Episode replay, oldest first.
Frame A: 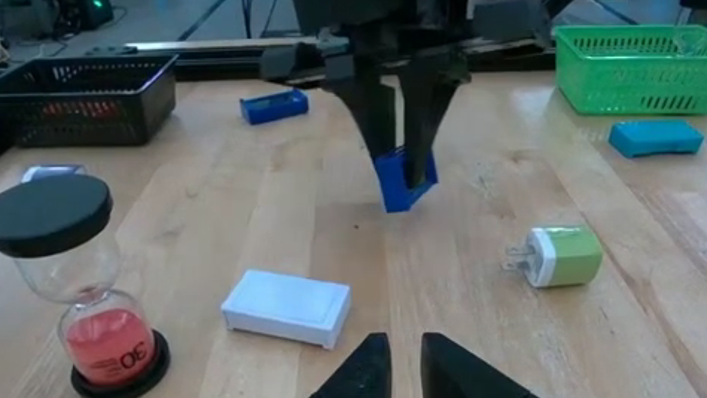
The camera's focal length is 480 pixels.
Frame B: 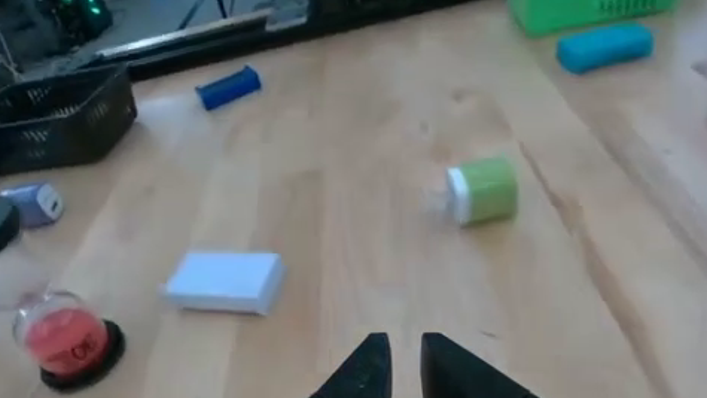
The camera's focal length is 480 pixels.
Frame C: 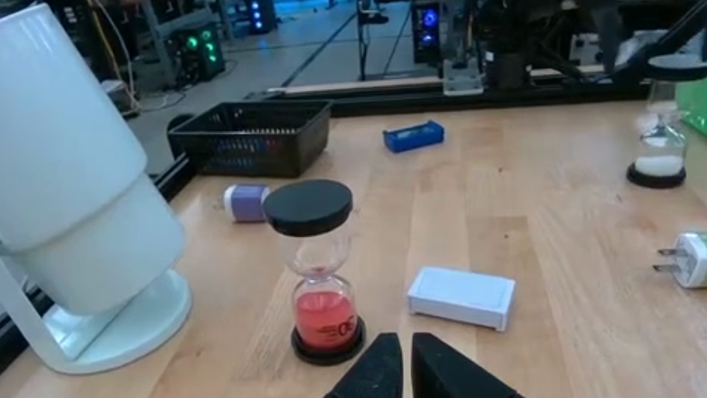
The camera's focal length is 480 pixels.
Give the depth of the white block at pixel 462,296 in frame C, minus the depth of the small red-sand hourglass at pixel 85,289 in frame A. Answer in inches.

4

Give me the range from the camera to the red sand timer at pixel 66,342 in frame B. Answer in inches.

10

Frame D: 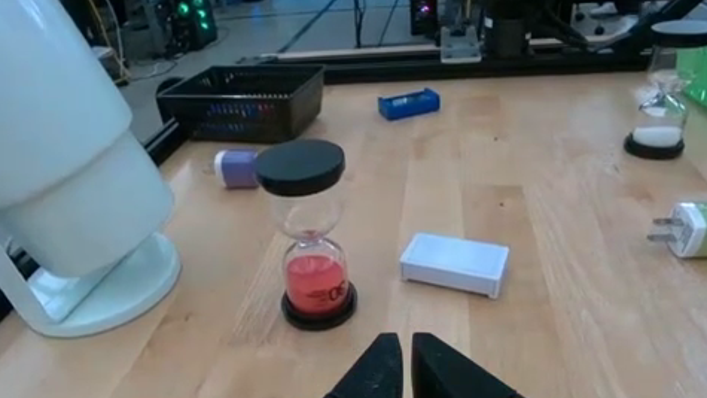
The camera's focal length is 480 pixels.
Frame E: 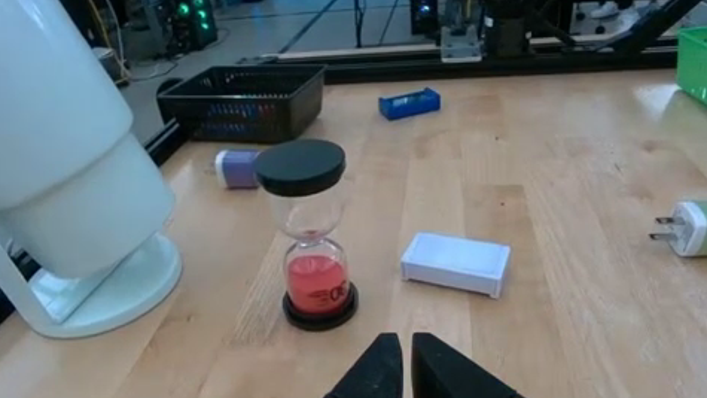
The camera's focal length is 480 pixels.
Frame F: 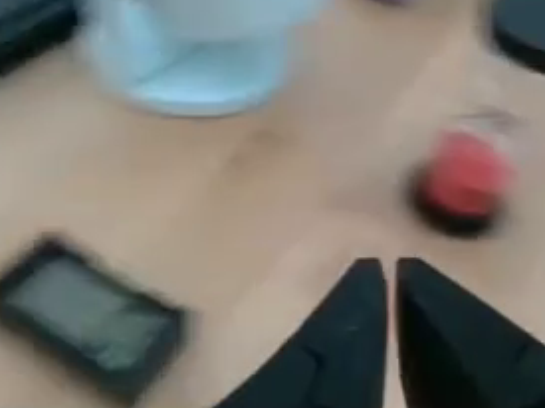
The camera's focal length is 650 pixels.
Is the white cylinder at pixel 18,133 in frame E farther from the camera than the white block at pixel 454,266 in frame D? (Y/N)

N

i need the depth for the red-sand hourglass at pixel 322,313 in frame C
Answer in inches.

11

